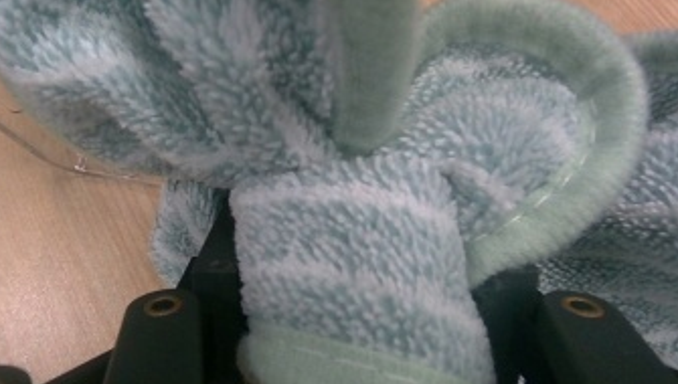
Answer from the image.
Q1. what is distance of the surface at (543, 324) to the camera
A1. 2.7 in

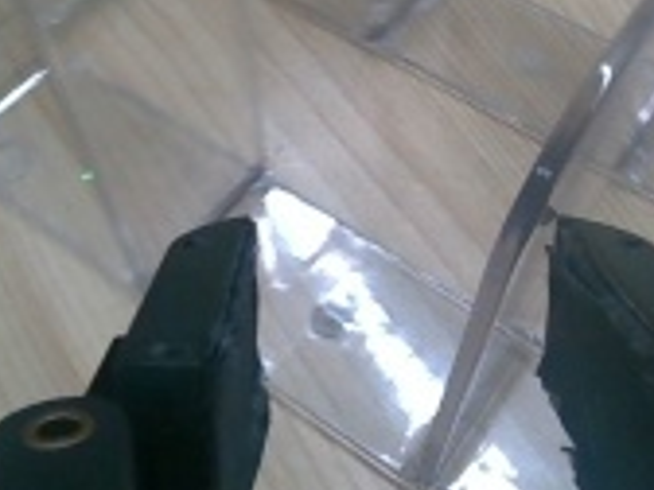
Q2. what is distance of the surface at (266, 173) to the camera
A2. 9.1 in

